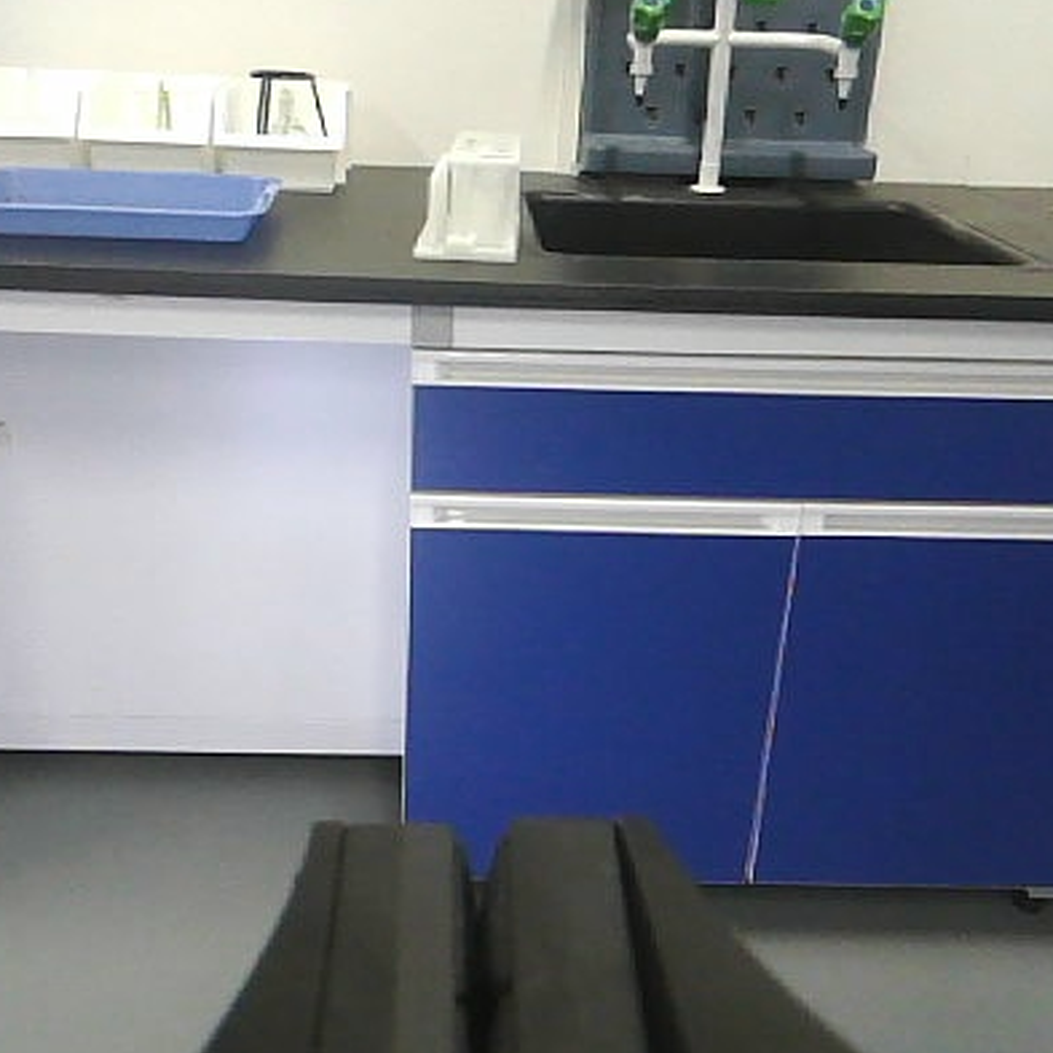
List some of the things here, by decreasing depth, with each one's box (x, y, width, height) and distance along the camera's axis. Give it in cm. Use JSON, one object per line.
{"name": "black sink", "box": [525, 190, 509, 75], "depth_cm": 167.2}
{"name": "white storage bin", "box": [78, 72, 142, 99], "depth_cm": 165.1}
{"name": "white storage bin", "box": [214, 75, 137, 118], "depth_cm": 157.0}
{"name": "blue cabinet", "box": [407, 528, 383, 354], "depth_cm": 137.6}
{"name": "white plastic container", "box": [413, 131, 107, 132], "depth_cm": 125.9}

